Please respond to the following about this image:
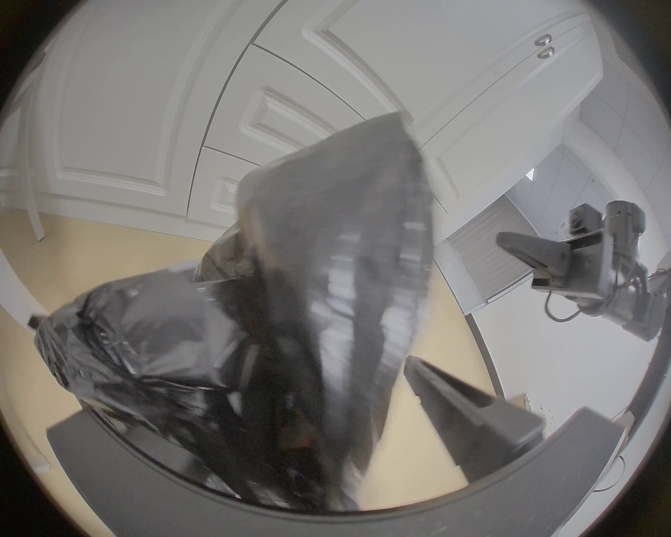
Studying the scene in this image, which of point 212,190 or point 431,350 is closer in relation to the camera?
point 212,190

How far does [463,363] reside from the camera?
43.66 inches

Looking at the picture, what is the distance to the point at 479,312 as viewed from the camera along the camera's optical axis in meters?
1.660

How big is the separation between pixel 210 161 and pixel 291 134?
15.8 cm

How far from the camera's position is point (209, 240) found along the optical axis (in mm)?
424

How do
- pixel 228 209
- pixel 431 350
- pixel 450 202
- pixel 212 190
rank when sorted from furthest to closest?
pixel 431 350 > pixel 450 202 > pixel 228 209 > pixel 212 190

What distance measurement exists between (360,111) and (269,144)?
0.576 feet

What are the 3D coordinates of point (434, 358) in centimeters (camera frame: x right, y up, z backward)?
(55.0, -49.9, -86.6)

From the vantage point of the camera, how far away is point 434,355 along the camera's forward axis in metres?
0.890

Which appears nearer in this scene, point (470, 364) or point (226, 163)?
point (226, 163)

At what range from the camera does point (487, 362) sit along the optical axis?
4.738ft

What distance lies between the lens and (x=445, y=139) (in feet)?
1.136

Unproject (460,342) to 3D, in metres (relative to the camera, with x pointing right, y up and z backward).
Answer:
(1.057, -0.622, -1.276)

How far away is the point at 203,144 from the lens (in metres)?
0.230

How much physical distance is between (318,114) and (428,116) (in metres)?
0.240

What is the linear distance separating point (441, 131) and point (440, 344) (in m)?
1.143

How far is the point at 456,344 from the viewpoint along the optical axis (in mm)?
1200

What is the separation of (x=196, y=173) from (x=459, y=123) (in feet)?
1.947

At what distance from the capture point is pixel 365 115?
0.272 meters

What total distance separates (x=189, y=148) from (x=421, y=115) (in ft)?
1.482

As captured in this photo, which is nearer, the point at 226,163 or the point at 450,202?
the point at 226,163

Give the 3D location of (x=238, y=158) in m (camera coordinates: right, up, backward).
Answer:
(-0.178, 0.203, -0.278)

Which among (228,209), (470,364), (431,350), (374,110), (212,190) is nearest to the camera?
(374,110)
